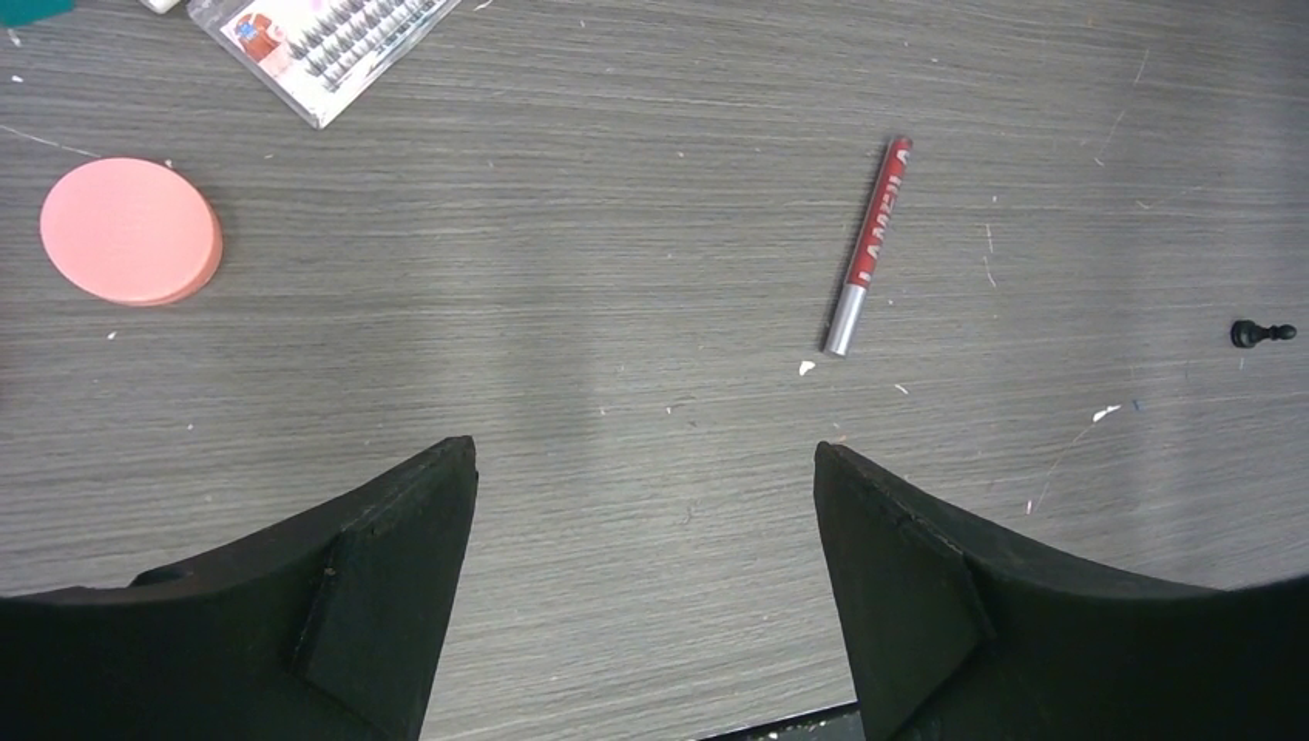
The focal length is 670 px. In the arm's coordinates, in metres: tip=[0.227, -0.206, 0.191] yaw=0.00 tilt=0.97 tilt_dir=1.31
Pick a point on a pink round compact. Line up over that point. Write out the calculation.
Pink round compact: at (128, 223)
Spot straight below the gripper: (516, 430)
Offset right in the image ≈ -0.150 m
Offset up in the image ≈ 0.079 m
Image right, in the arm's axes = (cos(yaw), sin(yaw)) = (cos(0.00), sin(0.00)) = (1.000, 0.000)
Image up, in the arm's axes = (-sin(yaw), cos(yaw)) = (0.000, 1.000)
Move = offset right · image right + offset up · image up = -0.150 · (1.000, 0.000) + 0.079 · (0.000, 1.000) = (-0.150, 0.079) m
New position = tip + move = (0.227, -0.206) + (-0.150, 0.079) = (0.077, -0.127) m
Distance to move = √((-0.150)² + 0.079²) = 0.170 m
Lined up before the move (within 0.02 m)? 0.170 ≥ 0.02, so no
